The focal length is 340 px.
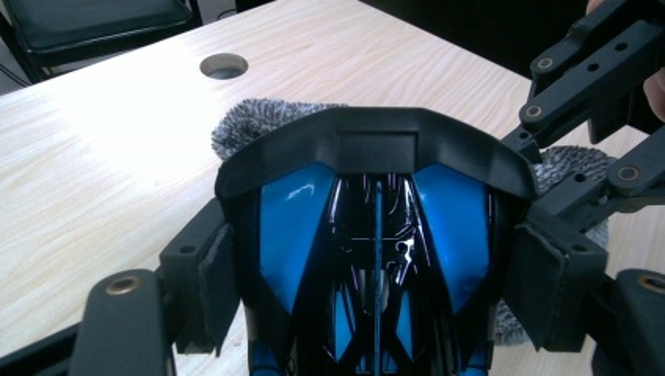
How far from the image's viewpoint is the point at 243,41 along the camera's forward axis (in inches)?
15.46

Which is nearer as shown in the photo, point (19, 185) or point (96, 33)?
point (19, 185)

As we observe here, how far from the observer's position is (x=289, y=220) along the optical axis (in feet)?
0.251

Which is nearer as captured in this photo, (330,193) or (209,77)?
(330,193)

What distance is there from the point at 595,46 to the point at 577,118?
2.7cm

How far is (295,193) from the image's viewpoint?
76 millimetres

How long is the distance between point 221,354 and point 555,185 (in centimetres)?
18.1

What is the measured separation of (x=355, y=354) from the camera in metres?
0.078

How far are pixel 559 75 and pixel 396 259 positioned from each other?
0.111m

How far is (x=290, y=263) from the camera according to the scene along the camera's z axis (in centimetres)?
7.7

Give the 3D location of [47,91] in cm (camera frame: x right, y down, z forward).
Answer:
(-25.8, -8.8, 30.6)

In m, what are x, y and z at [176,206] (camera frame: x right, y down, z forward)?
(-0.113, 0.013, 0.245)

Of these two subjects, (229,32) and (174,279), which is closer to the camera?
(174,279)

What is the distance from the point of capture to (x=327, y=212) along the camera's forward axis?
0.075 m

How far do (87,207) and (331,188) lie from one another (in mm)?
237

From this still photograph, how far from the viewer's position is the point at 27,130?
0.900ft

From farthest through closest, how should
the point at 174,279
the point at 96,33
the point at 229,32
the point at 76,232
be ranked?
the point at 96,33 > the point at 229,32 > the point at 76,232 > the point at 174,279

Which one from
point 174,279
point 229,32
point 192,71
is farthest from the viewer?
point 229,32

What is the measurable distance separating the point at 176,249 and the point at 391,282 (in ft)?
0.151

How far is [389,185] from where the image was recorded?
0.072m

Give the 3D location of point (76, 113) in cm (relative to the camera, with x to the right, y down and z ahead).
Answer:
(-22.3, -6.5, 29.3)

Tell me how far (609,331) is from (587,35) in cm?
11.4

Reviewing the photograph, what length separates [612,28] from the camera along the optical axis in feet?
0.406
